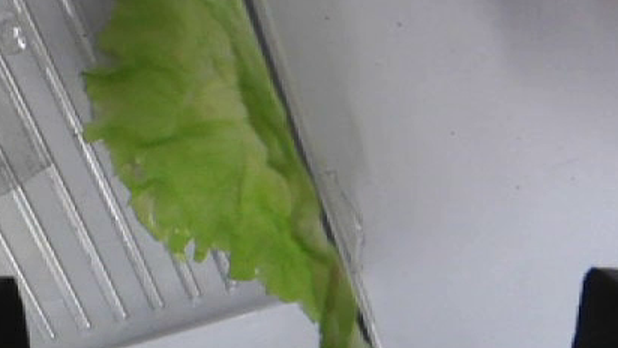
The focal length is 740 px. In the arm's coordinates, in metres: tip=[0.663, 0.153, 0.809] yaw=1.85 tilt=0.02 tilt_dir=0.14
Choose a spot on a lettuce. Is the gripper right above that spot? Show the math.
Lettuce: at (191, 122)
Where the gripper would land: (296, 140)
Error right in the picture ≈ -0.025 m
Error up in the picture ≈ 0.011 m
Picture right, in the arm's axes = (cos(yaw), sin(yaw)) = (cos(1.85), sin(1.85)) = (-0.276, 0.961)
Picture up, in the arm's axes = (-sin(yaw), cos(yaw)) = (-0.961, -0.276)
Move = error right * picture right + error up * picture up = -0.025 * (-0.276, 0.961) + 0.011 * (-0.961, -0.276) = (-0.004, -0.027) m
Target = tip + move = (0.663, 0.153) + (-0.004, -0.027) = (0.659, 0.126) m
Length of the move = sqrt((-0.004)^2 + (-0.027)^2) = 0.027 m
Lined up (within 0.02 m)? 0.027 >= 0.02, so no
